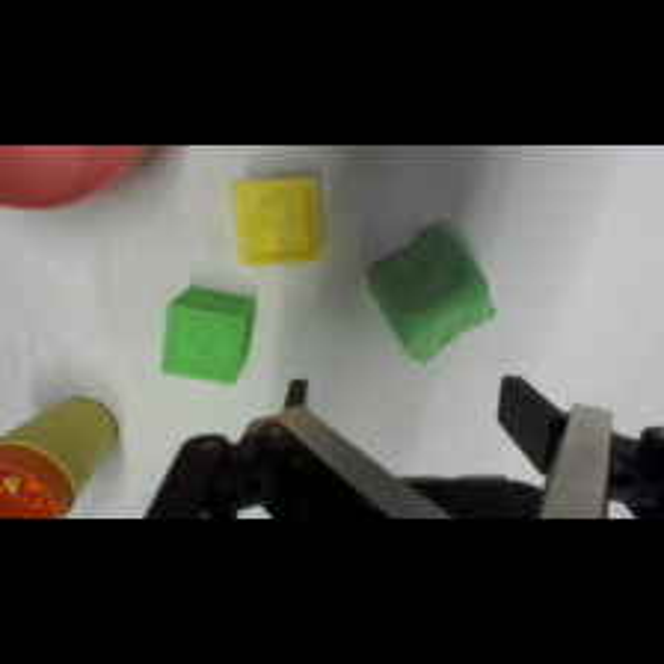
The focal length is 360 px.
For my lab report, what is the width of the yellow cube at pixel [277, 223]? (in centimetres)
5 cm
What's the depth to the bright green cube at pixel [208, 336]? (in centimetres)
26 cm
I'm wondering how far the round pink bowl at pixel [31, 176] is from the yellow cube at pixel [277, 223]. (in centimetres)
17 cm
